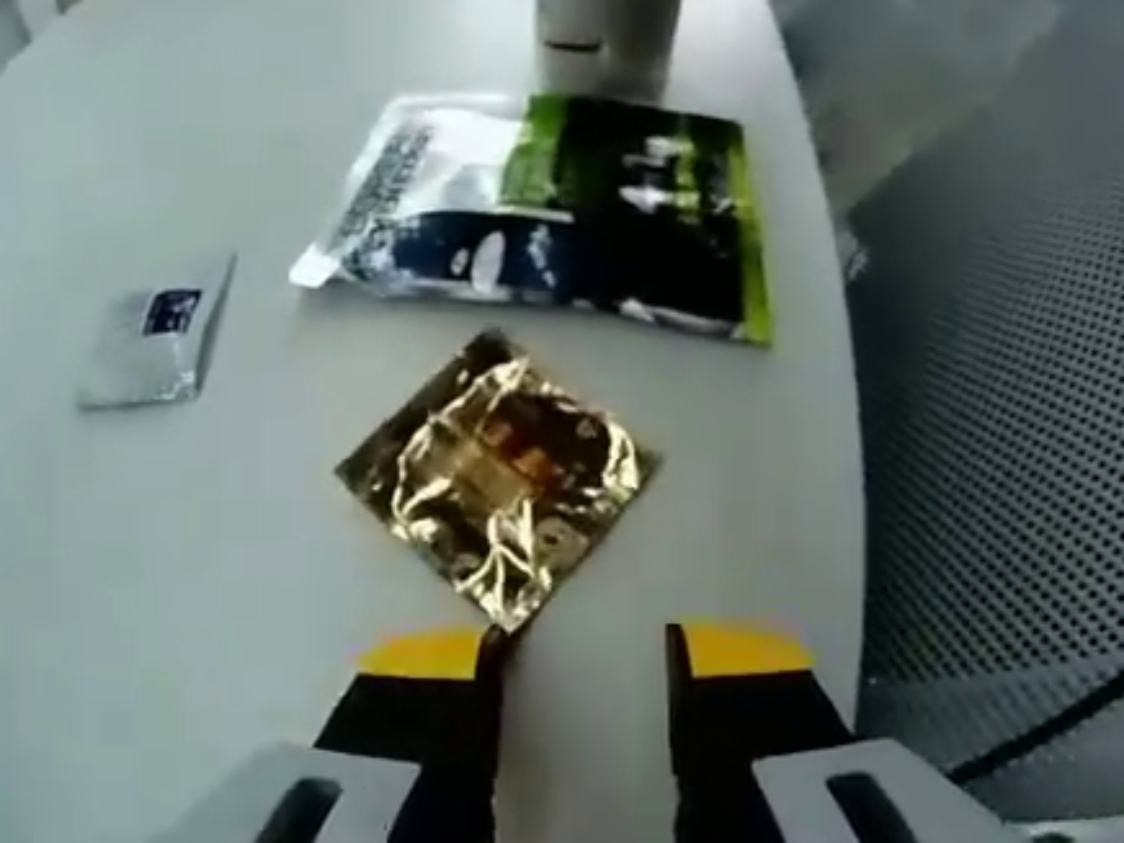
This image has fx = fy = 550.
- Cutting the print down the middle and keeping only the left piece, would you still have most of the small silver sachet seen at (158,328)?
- Yes
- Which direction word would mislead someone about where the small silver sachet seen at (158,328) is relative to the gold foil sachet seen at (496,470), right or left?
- Right
